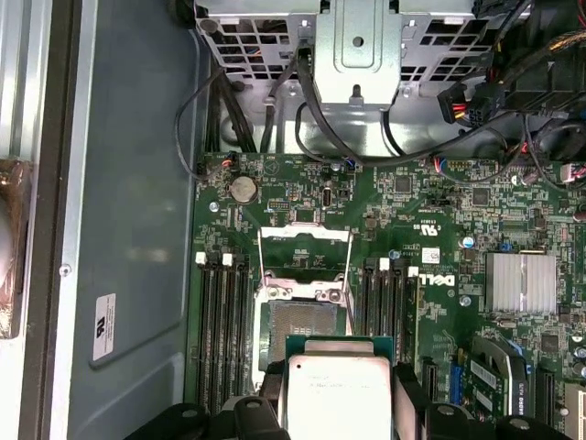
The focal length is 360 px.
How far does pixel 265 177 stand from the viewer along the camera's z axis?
28.7 cm

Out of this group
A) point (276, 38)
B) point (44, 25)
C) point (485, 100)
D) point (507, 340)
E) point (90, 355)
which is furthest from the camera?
point (44, 25)

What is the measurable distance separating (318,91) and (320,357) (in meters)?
0.143

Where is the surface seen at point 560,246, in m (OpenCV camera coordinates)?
(0.200, 0.014, 0.266)

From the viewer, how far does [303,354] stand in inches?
5.82

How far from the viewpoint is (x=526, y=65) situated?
0.195 m

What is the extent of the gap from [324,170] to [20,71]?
300 millimetres

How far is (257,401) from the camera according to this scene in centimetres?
11.3

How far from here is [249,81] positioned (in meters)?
0.300

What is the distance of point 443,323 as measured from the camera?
271mm

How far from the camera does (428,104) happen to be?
0.962ft

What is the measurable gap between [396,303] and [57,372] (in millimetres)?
213

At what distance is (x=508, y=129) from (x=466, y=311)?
141 mm

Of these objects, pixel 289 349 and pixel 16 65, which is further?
pixel 16 65

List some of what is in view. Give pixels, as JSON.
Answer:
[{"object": "cpu cover", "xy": [306, 234]}]

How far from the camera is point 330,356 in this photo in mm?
147

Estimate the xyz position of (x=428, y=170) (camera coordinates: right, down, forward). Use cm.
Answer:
(10.5, -4.3, 27.7)

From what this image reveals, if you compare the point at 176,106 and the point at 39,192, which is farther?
the point at 176,106
